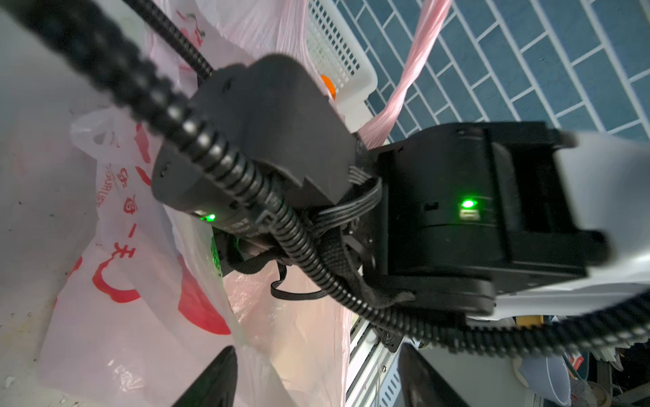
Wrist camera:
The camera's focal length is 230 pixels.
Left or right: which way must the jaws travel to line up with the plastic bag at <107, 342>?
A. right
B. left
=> B. left
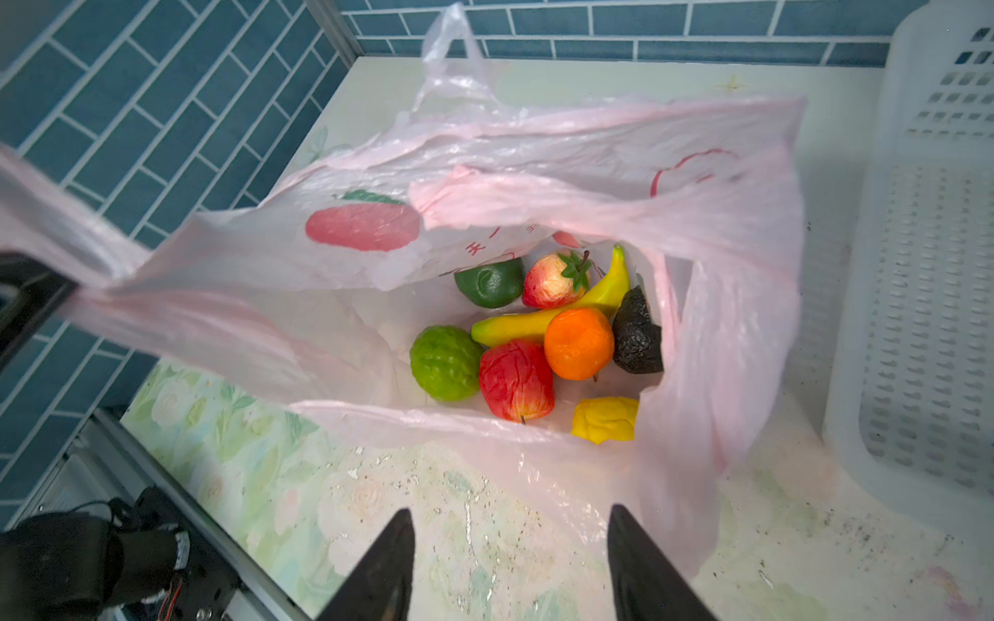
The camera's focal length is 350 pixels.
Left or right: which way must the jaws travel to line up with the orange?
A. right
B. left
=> A. right
